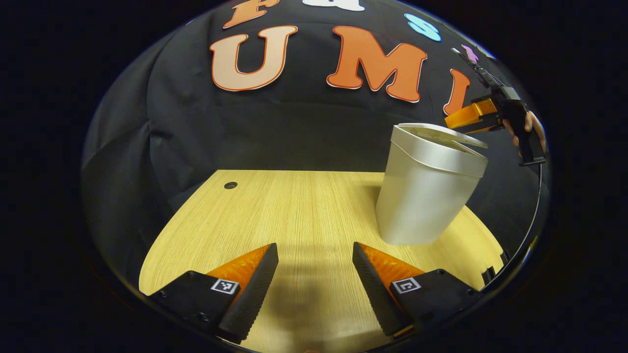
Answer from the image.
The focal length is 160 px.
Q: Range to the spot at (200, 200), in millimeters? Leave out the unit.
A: 420
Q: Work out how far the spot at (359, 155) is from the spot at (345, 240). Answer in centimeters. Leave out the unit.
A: 38.7
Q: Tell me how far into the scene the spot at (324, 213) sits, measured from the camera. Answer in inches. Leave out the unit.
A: 16.7
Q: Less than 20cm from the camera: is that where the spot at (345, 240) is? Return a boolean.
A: false
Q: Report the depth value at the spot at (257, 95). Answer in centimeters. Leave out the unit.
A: 38.6
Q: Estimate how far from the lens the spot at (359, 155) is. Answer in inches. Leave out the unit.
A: 23.4
